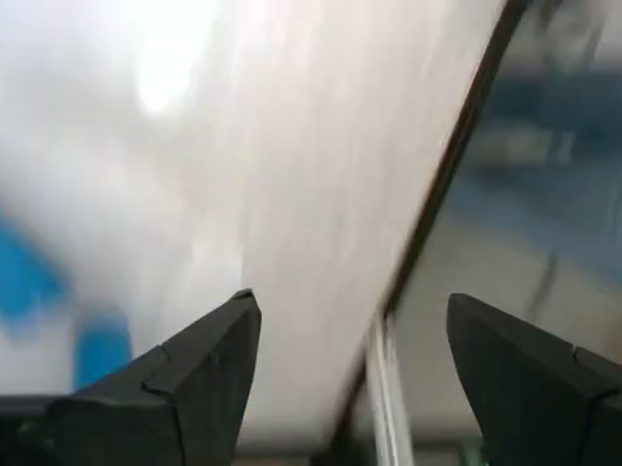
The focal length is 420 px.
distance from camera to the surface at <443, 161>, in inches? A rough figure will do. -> Depth: 13in.
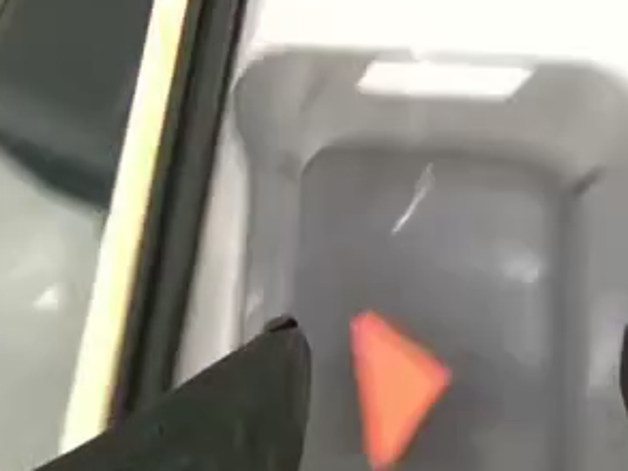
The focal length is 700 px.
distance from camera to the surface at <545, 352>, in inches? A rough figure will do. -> Depth: 11in.
